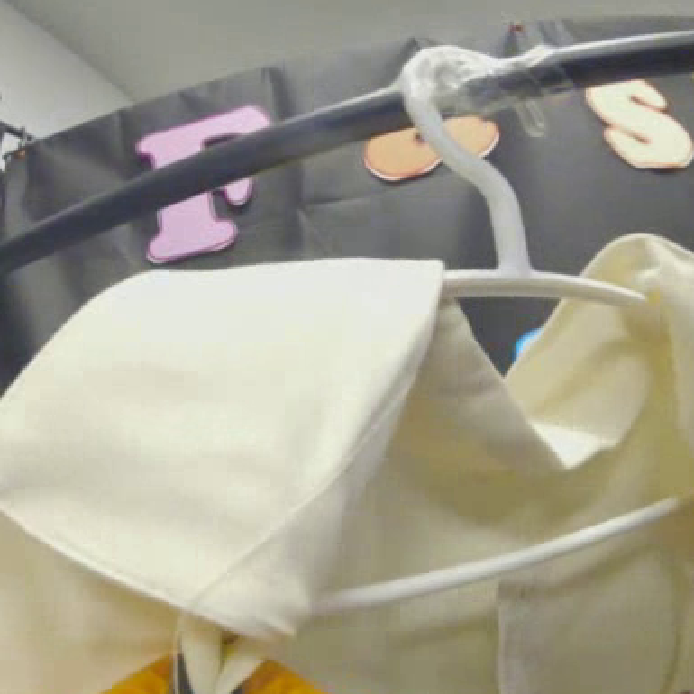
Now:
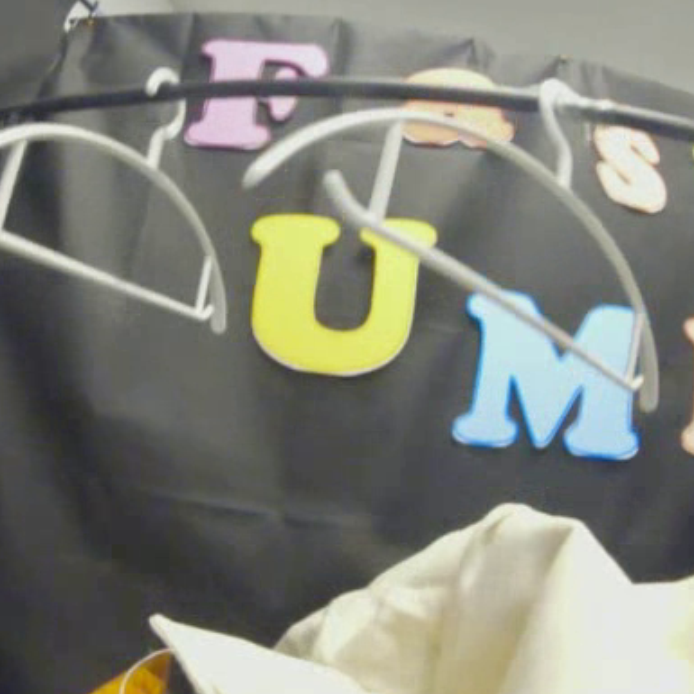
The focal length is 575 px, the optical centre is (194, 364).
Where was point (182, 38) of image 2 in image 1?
[116, 143]
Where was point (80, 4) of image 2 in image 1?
[8, 135]
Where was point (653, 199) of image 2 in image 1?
[679, 149]
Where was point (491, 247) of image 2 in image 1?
hidden
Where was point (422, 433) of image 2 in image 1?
hidden
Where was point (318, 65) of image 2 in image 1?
[258, 126]
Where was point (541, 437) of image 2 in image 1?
hidden
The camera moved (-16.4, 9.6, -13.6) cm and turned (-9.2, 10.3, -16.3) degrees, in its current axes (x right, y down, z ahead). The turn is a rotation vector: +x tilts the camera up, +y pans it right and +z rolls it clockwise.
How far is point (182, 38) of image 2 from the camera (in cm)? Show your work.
In image 1: (116, 143)
Lens distortion: too large to triangulate
Depth: about 123.6 cm
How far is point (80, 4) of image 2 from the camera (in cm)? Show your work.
In image 1: (8, 135)
Lens distortion: too large to triangulate
Depth: about 135.0 cm
